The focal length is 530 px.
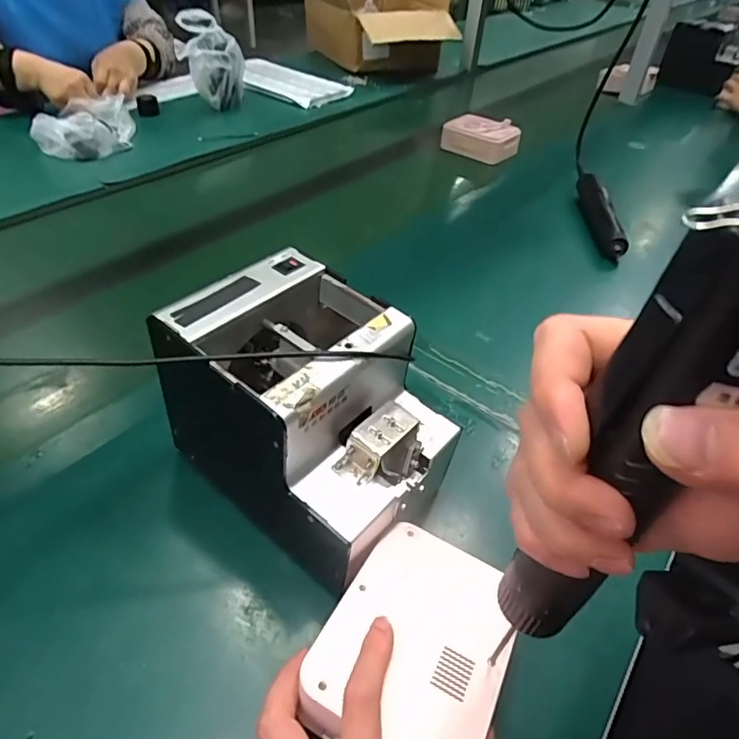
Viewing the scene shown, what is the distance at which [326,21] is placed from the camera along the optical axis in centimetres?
136.3

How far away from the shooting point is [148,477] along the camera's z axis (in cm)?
40.9

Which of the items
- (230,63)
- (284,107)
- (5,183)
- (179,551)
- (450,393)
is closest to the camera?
(179,551)

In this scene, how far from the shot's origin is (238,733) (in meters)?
0.311

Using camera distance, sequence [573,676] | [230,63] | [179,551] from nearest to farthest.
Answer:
[573,676] < [179,551] < [230,63]

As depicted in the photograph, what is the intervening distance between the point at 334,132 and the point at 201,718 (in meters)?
1.137

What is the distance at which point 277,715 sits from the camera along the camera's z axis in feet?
0.887

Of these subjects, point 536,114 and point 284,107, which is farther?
point 536,114

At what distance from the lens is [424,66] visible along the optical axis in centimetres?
137.2

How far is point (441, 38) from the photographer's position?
1263 mm

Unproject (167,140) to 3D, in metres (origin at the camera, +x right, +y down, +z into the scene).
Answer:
(-0.362, -0.411, 0.949)

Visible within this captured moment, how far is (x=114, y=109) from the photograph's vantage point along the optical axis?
0.935m

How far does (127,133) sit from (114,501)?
776 millimetres

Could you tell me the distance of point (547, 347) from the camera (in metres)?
0.177

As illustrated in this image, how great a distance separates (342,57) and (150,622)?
4.766ft

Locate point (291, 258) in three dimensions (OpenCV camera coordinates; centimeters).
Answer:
(-5.8, -8.2, 39.1)

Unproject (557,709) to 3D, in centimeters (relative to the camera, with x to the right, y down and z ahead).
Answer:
(11.3, 20.4, 31.8)

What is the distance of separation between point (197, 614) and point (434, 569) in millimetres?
162

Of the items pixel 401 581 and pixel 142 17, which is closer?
pixel 401 581

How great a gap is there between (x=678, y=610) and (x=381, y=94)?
1219 millimetres

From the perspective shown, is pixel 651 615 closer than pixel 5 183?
Yes

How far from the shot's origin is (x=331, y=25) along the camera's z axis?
134.3cm

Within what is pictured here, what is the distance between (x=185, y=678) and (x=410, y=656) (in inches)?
5.78
